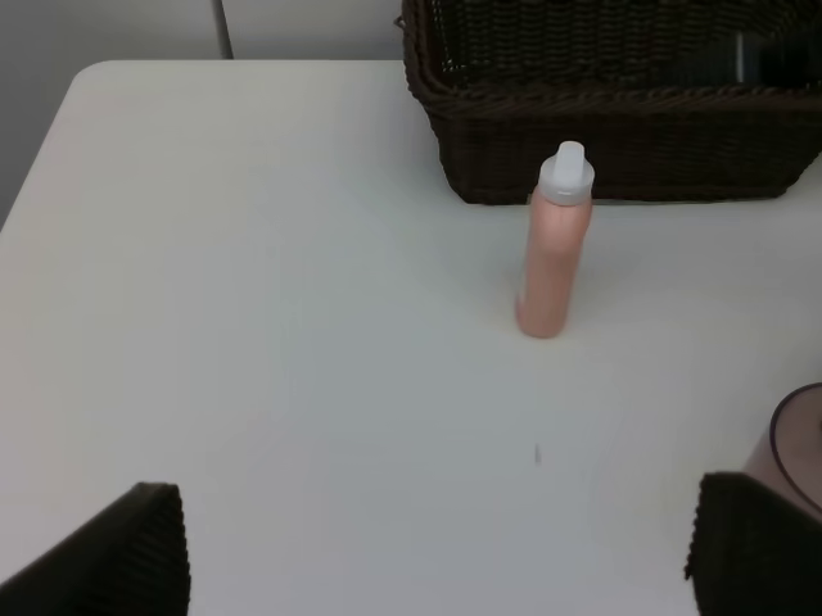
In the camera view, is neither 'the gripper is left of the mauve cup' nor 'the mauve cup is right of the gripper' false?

yes

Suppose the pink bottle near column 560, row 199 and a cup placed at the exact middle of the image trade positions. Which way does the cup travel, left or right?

right

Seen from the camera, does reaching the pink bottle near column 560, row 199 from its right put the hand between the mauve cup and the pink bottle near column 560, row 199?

yes

